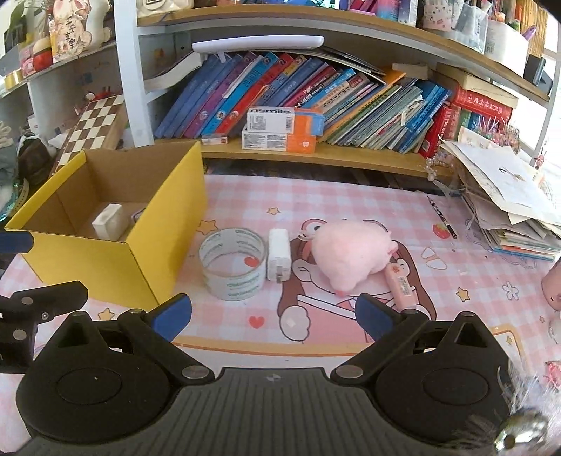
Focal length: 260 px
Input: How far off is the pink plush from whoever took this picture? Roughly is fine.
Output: 28 centimetres
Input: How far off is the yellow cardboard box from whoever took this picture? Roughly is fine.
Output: 22 centimetres
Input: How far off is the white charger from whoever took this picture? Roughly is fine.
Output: 31 centimetres
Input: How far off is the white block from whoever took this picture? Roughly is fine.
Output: 35 centimetres
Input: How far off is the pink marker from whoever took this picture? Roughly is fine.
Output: 30 centimetres
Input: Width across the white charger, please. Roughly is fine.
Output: 3 centimetres
